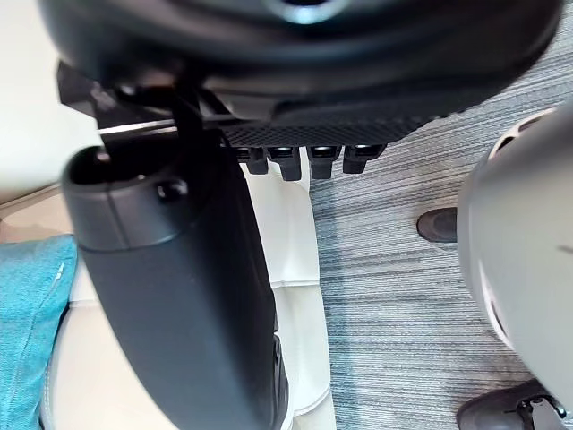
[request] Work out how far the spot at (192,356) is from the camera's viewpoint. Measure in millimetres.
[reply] The depth is 57 millimetres.
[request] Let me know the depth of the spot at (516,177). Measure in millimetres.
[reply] It's about 144 millimetres away.
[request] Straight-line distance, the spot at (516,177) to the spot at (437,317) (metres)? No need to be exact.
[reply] About 0.45 metres, straight-line.
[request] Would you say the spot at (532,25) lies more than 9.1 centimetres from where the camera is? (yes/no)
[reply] no
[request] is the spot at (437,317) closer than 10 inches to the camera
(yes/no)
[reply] no
